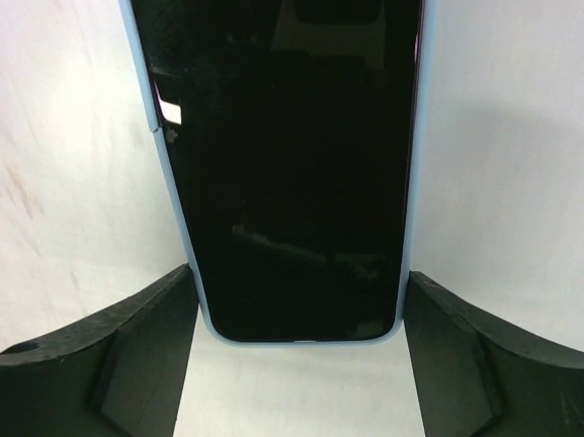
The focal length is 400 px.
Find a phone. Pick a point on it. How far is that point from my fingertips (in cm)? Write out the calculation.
Where the fingertips would meet: at (301, 276), depth ≈ 14.9 cm
Phone: at (278, 88), depth ≈ 10.4 cm
Forward = object depth − fingertip depth = 10.4 − 14.9 = -4.5 cm
Right of the fingertips ≈ -0.5 cm
Down from the fingertips ≈ -5.5 cm
Total distance = √(forward² + right² + down²) = √((-4.5)² + (-0.5)² + (-5.5)²) = 7.1 cm
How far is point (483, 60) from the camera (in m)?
0.111
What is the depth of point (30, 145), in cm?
12.0
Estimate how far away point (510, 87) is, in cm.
11.5
